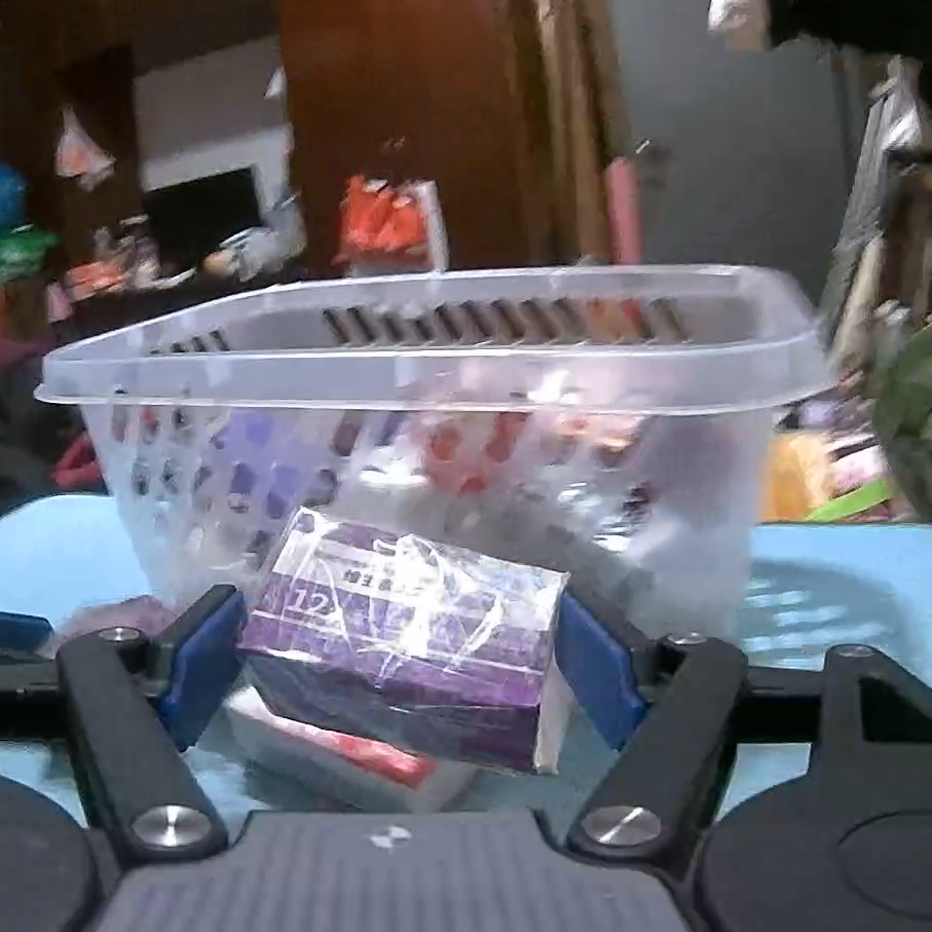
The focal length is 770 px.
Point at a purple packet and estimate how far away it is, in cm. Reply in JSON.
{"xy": [413, 643], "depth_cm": 11.9}
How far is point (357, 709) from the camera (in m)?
0.12
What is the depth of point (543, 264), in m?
2.43
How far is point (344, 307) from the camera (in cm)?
41.2
